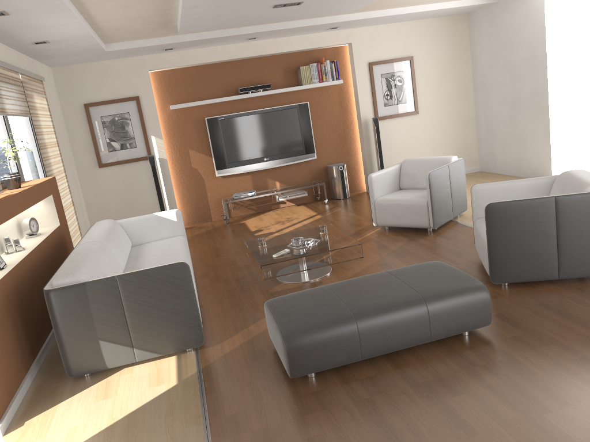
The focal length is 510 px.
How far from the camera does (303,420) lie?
256cm

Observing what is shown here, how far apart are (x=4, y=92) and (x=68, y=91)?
249 cm

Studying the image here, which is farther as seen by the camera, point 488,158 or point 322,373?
point 488,158

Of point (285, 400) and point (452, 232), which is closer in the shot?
point (285, 400)

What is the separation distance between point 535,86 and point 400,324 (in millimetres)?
5339

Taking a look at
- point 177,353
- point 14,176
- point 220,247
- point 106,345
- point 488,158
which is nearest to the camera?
point 106,345

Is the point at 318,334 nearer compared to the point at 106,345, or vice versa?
the point at 318,334

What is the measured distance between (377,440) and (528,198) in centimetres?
209

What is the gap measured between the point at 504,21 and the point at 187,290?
6262mm

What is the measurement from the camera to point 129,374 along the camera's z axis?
334 centimetres

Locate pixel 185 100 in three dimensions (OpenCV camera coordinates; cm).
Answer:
(-160, -177, 749)

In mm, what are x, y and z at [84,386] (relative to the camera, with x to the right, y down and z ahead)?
(-1349, 1061, 3272)

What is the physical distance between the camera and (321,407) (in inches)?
104

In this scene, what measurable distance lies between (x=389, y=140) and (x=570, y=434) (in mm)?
6313

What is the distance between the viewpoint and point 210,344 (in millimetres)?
3594

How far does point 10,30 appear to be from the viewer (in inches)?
171

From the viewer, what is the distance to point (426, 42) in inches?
313

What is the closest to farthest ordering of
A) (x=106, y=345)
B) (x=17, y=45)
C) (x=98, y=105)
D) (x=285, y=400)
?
1. (x=285, y=400)
2. (x=106, y=345)
3. (x=17, y=45)
4. (x=98, y=105)

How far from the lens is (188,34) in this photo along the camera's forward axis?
250 inches

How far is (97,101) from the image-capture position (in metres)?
6.99

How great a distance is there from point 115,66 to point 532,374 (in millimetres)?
6369

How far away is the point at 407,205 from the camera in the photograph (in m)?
5.46

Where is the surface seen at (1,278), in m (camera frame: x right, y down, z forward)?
(-1.92, 0.38, 3.34)
